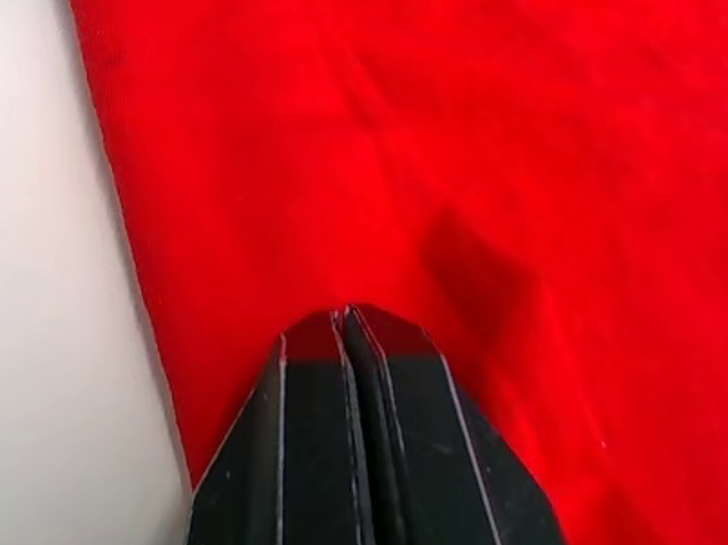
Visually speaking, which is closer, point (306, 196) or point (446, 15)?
point (306, 196)

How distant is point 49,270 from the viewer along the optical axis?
0.354 ft

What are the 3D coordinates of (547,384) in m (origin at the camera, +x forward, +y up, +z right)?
(0.097, -0.015, 0.024)

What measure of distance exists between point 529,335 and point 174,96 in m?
0.069

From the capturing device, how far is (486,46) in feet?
0.482

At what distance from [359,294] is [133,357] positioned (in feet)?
0.111

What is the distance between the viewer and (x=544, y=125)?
0.133m

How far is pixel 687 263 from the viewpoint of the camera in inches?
4.60

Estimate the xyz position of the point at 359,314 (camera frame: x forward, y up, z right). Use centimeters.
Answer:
(8.9, -0.5, -0.1)

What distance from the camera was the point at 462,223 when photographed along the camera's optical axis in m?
0.115

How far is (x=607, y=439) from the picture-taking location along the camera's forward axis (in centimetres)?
9.8

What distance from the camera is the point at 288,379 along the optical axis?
2.85 inches

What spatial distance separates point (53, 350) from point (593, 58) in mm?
118

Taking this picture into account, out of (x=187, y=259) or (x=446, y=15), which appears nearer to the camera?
(x=187, y=259)

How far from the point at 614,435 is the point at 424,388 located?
4.0cm

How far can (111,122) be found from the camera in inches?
4.62

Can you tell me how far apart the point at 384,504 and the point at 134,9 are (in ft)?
0.350

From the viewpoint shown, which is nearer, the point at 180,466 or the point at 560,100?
the point at 180,466

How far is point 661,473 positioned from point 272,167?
0.069 meters

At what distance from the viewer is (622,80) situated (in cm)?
14.7

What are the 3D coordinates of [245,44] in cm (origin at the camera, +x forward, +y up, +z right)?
(12.8, 4.2, -2.2)
